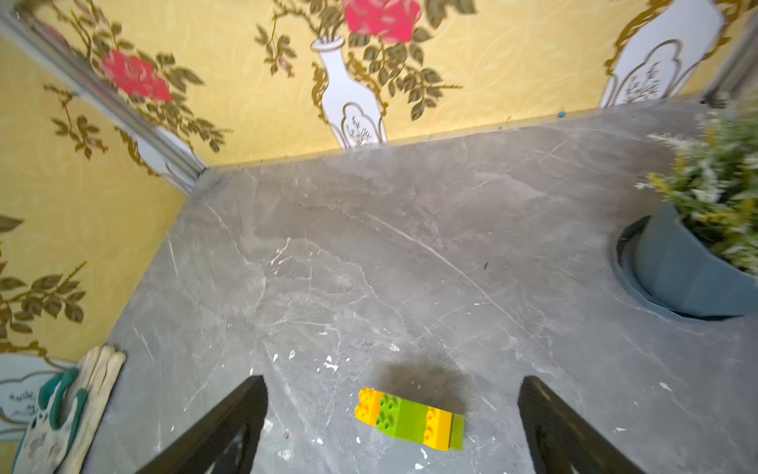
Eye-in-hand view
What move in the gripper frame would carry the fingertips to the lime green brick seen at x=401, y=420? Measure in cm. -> You'd move 1.0 centimetres to the right, 17.9 centimetres down and 9.6 centimetres forward.
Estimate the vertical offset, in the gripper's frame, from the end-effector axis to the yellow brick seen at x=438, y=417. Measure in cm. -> In the gripper frame, the vertical correction needed to align with the yellow brick seen at x=438, y=417 is 18.3 centimetres down.
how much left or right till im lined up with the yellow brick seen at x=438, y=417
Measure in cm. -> Maybe 4.8 centimetres to the right.
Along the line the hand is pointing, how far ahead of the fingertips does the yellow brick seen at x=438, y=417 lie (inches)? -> Approximately 4.0 inches.
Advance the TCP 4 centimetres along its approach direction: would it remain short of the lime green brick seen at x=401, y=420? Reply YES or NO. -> YES
